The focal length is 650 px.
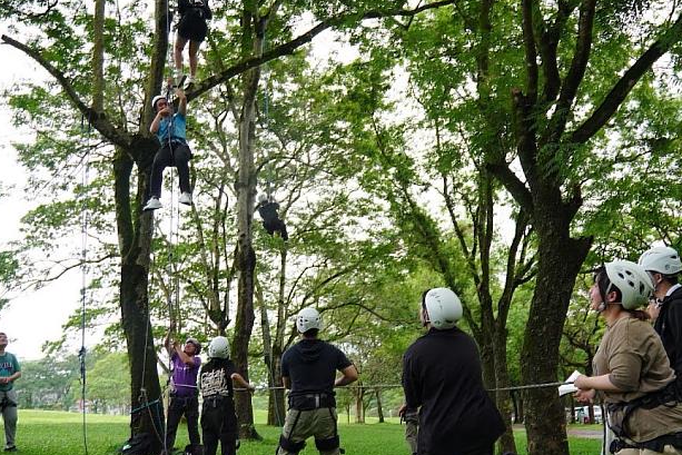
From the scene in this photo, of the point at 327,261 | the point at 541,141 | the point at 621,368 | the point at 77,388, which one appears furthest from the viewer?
the point at 77,388

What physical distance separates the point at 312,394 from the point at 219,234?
18603 mm

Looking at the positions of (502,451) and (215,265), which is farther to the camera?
(215,265)

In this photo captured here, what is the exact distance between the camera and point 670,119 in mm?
13070

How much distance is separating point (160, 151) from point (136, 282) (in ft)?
13.0

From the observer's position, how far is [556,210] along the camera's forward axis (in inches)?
306

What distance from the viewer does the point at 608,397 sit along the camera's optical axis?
365 centimetres

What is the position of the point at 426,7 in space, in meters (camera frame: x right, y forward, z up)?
(1.52, 11.46, 3.88)

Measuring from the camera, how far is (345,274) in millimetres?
25147

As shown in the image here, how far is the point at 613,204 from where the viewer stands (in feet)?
33.4

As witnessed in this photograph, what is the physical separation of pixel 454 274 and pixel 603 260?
4.06m

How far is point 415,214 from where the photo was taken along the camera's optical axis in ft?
55.7

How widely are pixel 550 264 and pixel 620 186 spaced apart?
4.42 meters

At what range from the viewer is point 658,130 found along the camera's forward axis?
12.7m

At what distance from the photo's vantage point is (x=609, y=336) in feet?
11.9

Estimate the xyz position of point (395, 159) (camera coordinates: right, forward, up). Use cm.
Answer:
(141, 1665, 175)

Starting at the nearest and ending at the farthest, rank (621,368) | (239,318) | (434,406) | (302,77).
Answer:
(621,368)
(434,406)
(239,318)
(302,77)

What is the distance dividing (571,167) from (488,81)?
121 inches

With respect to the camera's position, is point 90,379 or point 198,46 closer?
point 198,46

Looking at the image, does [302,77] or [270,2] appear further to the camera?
[302,77]

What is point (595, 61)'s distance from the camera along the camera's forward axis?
1101cm

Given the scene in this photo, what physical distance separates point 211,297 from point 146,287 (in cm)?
1074

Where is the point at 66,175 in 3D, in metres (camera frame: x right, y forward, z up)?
(-8.45, 20.57, 1.60)
